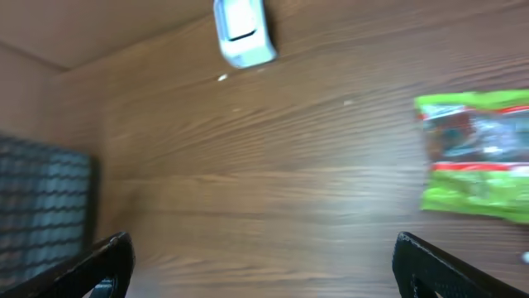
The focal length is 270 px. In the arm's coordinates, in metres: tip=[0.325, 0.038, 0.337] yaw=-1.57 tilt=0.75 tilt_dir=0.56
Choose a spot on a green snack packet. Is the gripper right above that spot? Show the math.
Green snack packet: pixel (475, 157)
Where the gripper would land: (365, 210)
Error right in the image ≈ 0.131 m
Error up in the image ≈ 0.064 m
Image right, in the arm's axes = (cos(yaw), sin(yaw)) = (cos(-1.57), sin(-1.57)) = (0.001, -1.000)
Image up, in the arm's axes = (-sin(yaw), cos(yaw)) = (1.000, 0.001)
Move = error right · image right + error up · image up = 0.131 · (0.001, -1.000) + 0.064 · (1.000, 0.001) = (0.064, -0.131) m
New position = tip + move = (0.325, 0.038) + (0.064, -0.131) = (0.389, -0.093) m
Length of the move = √(0.064² + (-0.131)²) = 0.146 m
Lined up (within 0.02 m)? 0.146 ≥ 0.02, so no
